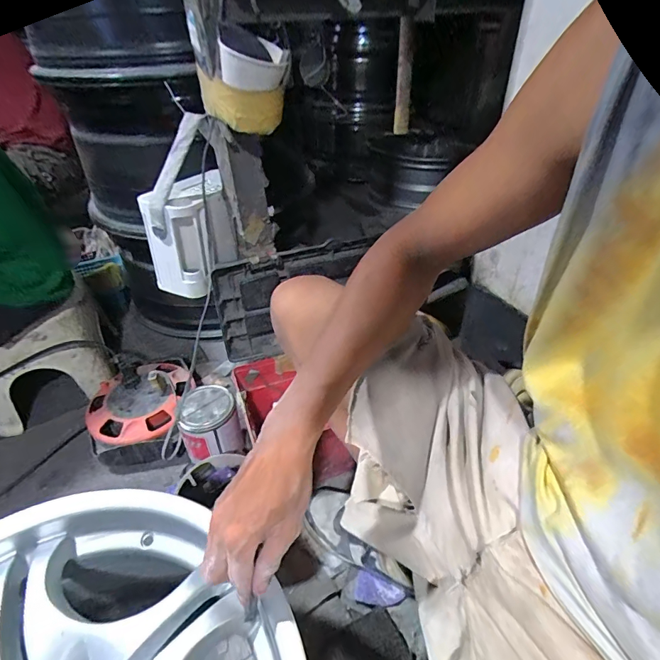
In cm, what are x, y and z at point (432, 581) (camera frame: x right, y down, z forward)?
(10.3, 25.2, 40.9)

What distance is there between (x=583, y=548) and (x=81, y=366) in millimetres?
844

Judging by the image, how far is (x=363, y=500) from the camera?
496mm

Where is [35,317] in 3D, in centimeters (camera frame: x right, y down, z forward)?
(-50.9, -2.1, 70.5)

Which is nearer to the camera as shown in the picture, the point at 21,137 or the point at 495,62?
the point at 21,137

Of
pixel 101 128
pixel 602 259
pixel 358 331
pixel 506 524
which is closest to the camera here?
pixel 602 259

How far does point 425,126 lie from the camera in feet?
4.391

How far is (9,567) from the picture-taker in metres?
0.428

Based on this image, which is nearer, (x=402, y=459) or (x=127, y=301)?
(x=402, y=459)

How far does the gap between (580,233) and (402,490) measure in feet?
0.998

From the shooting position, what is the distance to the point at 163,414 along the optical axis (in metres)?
0.747

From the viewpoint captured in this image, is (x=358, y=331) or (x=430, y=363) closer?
(x=358, y=331)

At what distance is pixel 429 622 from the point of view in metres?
0.375

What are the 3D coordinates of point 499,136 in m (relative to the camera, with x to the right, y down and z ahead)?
(0.124, -0.141, 0.296)

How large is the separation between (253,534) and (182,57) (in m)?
0.717

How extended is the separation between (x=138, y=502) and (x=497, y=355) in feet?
1.874

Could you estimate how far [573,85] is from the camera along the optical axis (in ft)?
0.741

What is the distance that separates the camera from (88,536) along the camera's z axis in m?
0.468

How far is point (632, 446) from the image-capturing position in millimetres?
237

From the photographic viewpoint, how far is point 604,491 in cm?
25.8

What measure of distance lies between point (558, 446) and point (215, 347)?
0.867 meters

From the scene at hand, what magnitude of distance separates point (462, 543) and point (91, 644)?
34.8 centimetres

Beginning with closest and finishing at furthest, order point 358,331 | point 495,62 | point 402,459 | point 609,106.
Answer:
point 609,106, point 358,331, point 402,459, point 495,62
